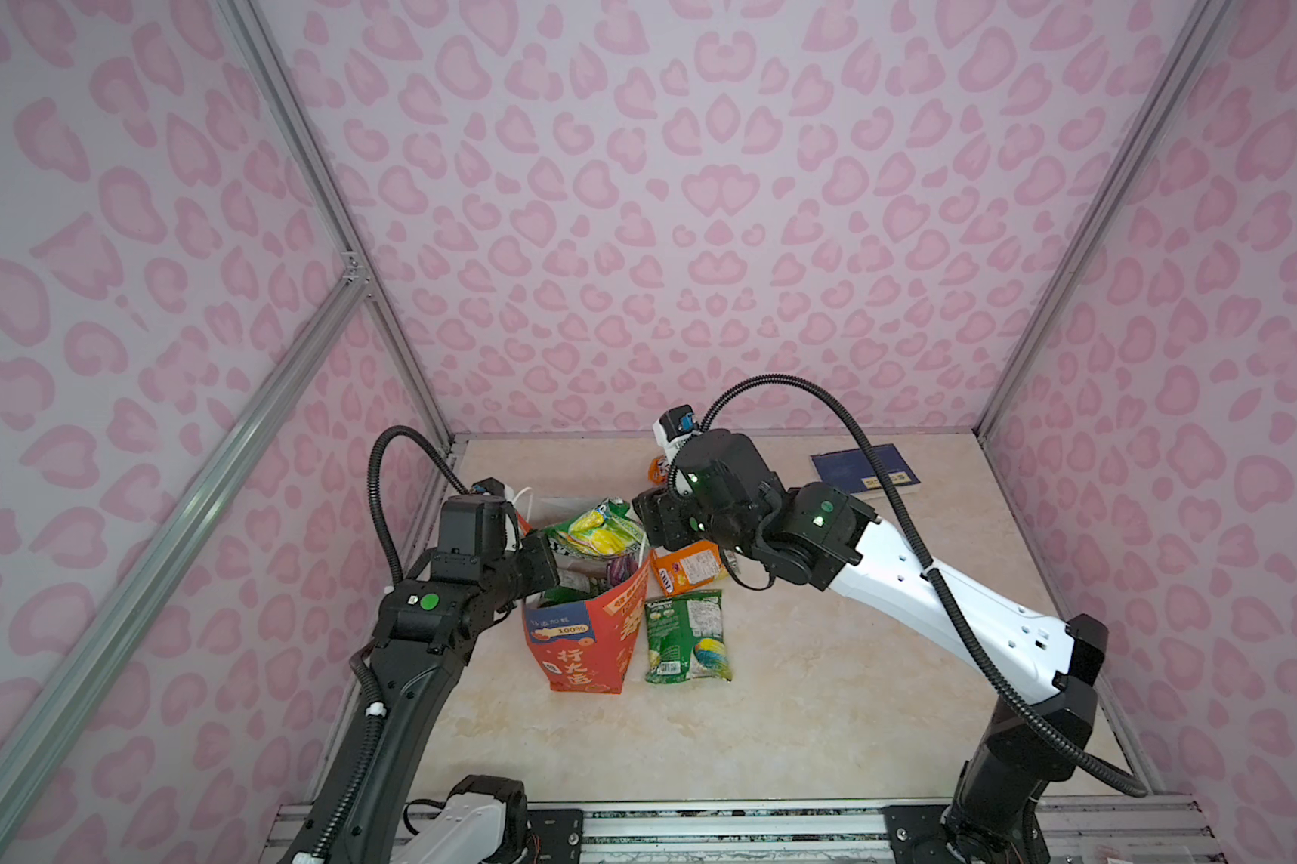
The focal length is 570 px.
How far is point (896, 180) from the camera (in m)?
0.883
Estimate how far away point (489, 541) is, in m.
0.565
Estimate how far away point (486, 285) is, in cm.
99.1
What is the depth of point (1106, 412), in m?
0.937
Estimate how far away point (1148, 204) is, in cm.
84.1
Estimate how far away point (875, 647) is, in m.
0.935
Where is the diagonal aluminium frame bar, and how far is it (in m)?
(154, 561), 0.567 m
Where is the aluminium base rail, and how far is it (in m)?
(748, 830), 0.761 m
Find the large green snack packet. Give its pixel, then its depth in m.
(685, 632), 0.900 m
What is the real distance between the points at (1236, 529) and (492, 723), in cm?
104.6
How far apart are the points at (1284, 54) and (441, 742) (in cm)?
137.5
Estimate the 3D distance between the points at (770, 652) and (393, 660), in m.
0.606
